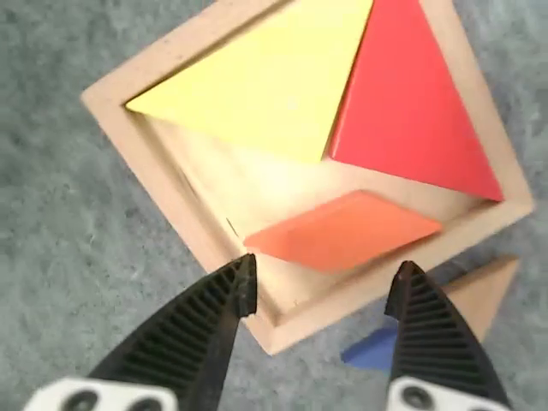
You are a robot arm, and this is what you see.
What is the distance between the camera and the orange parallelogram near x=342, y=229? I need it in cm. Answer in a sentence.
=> The estimated depth of the orange parallelogram near x=342, y=229 from the camera is 14.7 centimeters.
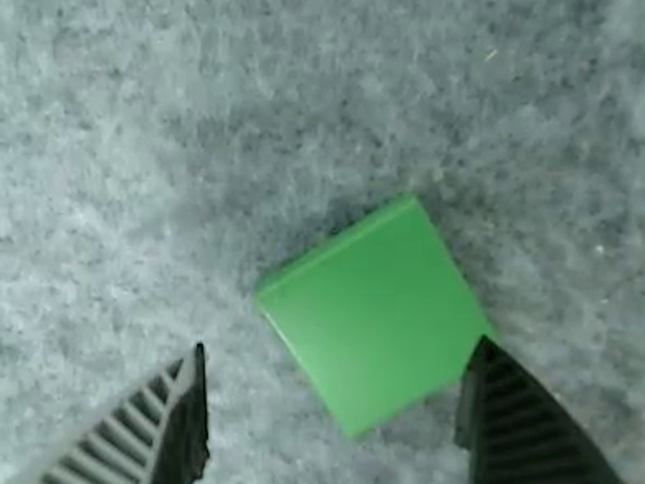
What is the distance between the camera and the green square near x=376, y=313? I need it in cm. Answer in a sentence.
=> The estimated depth of the green square near x=376, y=313 from the camera is 14.1 centimeters.
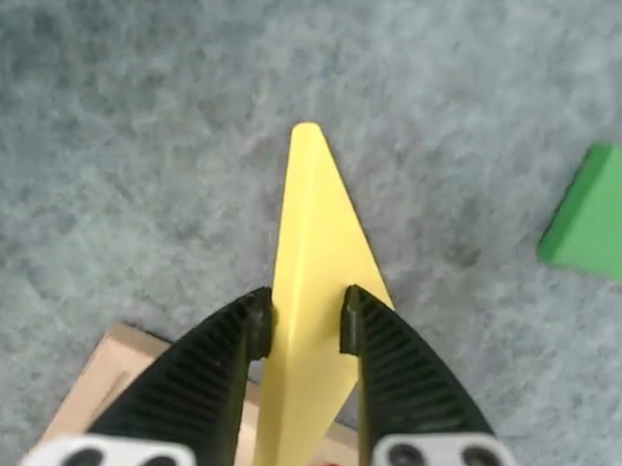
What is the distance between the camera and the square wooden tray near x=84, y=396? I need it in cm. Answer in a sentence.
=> The estimated depth of the square wooden tray near x=84, y=396 from the camera is 14.7 centimeters.
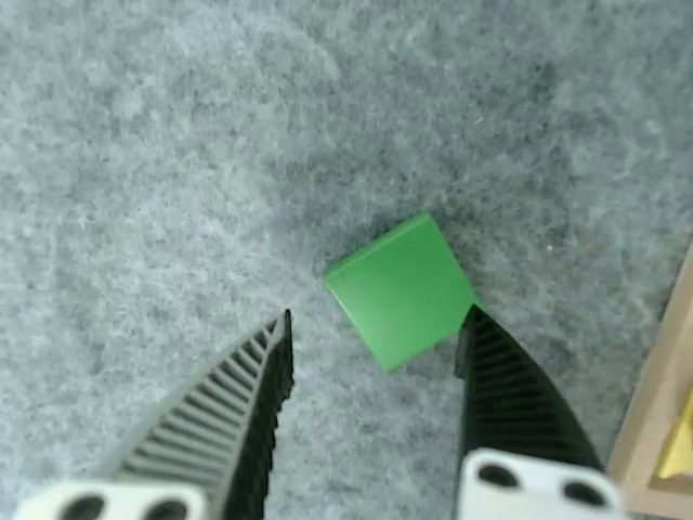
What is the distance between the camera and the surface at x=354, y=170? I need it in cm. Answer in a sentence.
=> The estimated depth of the surface at x=354, y=170 from the camera is 14.0 centimeters.
